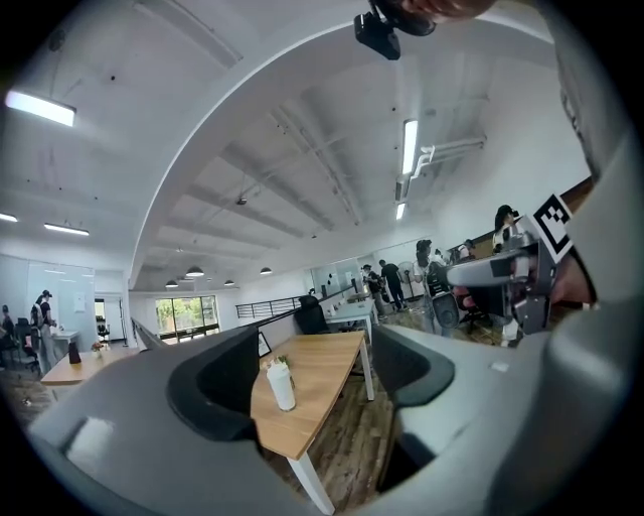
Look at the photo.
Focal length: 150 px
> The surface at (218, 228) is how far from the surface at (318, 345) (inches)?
Approx. 205.5 inches.
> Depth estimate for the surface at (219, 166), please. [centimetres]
Approx. 245.9 centimetres.
